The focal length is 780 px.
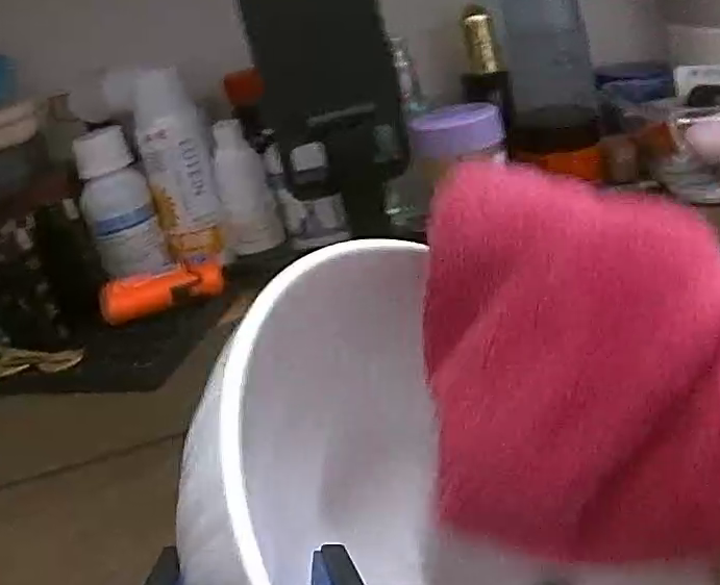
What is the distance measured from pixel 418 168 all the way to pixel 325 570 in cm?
29.3

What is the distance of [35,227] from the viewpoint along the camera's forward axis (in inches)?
15.35

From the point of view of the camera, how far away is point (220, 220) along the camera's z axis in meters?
0.433

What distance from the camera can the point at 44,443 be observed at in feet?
1.020

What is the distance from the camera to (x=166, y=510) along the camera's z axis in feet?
0.844

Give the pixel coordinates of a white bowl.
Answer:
[301,428]

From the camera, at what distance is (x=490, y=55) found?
1.557ft

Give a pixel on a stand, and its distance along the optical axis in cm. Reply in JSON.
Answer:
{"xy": [323, 65], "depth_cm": 36.0}

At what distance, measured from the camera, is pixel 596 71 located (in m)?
0.512

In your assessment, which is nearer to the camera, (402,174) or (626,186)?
(402,174)

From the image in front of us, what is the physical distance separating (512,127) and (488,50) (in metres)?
0.054

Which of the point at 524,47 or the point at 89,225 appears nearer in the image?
the point at 89,225

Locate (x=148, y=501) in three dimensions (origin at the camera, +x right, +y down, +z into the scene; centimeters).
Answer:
(-7.6, 7.5, 26.5)

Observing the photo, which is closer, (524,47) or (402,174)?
(402,174)

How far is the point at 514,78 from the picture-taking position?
488mm

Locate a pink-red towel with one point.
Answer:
(635, 399)

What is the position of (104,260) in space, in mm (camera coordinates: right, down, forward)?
(-147, -20, 433)

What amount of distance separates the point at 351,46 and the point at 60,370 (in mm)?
209

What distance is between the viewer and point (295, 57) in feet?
1.164

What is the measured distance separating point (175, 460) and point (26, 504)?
6.3 cm
